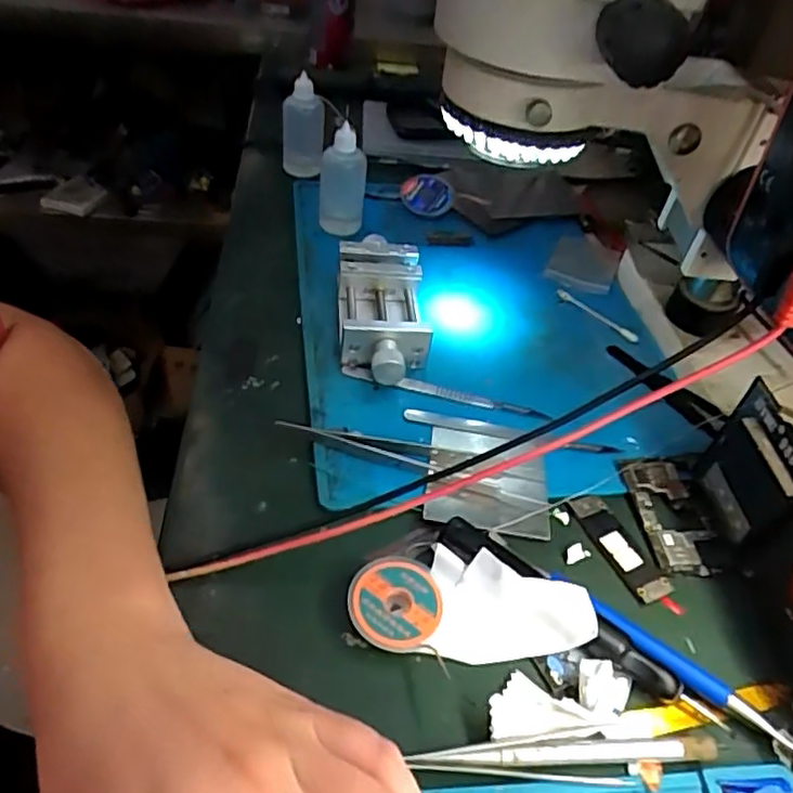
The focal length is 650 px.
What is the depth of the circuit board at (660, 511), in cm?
36.2
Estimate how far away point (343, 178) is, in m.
0.496
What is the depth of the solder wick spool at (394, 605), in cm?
30.5
